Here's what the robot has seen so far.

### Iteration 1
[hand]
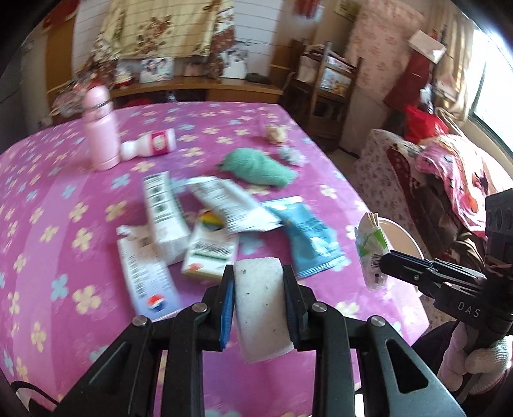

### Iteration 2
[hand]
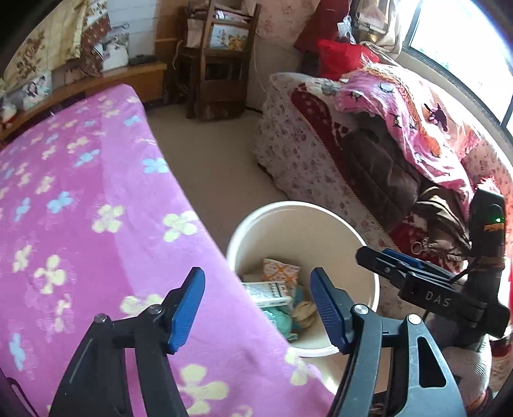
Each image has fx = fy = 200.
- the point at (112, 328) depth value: 6.0 cm
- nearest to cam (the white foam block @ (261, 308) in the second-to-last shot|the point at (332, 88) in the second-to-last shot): the white foam block @ (261, 308) in the second-to-last shot
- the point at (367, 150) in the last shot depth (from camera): 42.8 cm
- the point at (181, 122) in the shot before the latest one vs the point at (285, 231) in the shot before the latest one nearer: the point at (285, 231) in the shot before the latest one
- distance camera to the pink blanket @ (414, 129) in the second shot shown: 39.5 cm
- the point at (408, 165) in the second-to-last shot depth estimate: 64.4 cm
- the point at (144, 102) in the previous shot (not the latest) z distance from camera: 108.5 cm
